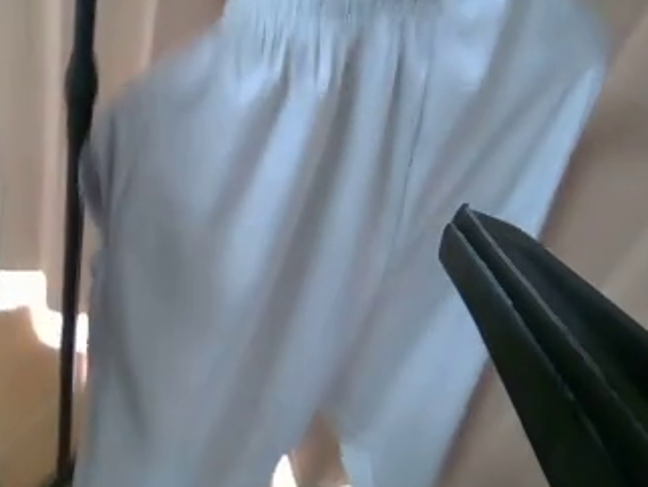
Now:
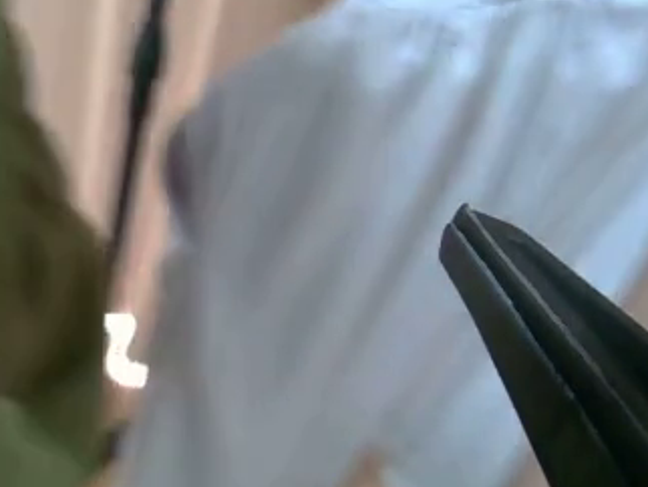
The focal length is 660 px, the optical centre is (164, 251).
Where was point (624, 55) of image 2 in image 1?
[475, 56]
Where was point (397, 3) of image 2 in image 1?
[257, 29]
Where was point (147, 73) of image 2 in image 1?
[87, 100]
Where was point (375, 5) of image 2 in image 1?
[238, 32]
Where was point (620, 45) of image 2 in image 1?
[468, 46]
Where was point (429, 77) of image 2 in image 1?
[293, 90]
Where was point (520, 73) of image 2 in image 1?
[379, 80]
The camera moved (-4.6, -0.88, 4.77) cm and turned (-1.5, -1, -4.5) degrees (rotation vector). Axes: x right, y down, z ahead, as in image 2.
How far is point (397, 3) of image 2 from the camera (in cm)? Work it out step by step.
Same point in image 1: (257, 29)
Lens distortion: small
With the camera's turn undone = (257, 29) rotated by (1.5, 1, 4.5) degrees = (288, 18)
Parallax in x = 288 - 397 = -109 px
Pixels from centre = 288 - 164 = 124 px
Depth = (focal length × move right - pixels from centre × move ahead) / parallax = (660 × (-4.6) - 124 × 4.77) / (-109) = (-3036 - 591.48) / (-109) = -3627.48 / (-109) = 33.3 cm
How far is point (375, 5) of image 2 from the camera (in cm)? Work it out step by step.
Same point in image 1: (238, 32)
Lens distortion: small
With the camera's turn undone = (238, 32) rotated by (1.5, 1, 4.5) degrees = (268, 19)
Parallax in x = 268 - 375 = -107 px
Pixels from centre = 268 - 164 = 104 px
Depth = (focal length × move right - pixels from centre × move ahead) / parallax = (660 × (-4.6) - 104 × 4.77) / (-107) = (-3036 - 496.08) / (-107) = -3532.08 / (-107) = 33.0 cm
